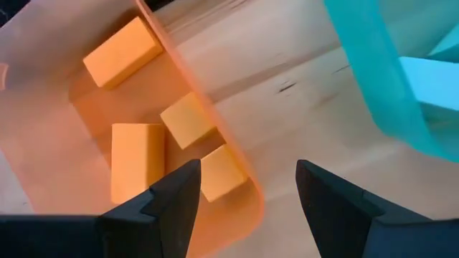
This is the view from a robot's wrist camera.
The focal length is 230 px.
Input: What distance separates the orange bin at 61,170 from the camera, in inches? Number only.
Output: 7.3
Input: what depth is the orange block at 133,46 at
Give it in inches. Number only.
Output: 7.3
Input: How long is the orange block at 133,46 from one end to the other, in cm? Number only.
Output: 6.1
